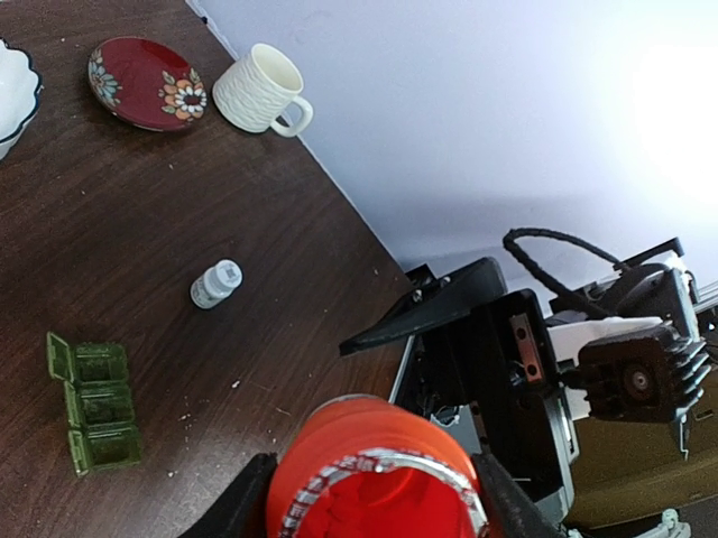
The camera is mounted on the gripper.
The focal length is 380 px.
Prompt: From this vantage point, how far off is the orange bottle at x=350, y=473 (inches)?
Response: 2.6 in.

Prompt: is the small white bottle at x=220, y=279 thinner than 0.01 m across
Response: no

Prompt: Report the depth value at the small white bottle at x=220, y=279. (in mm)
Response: That's 294 mm.

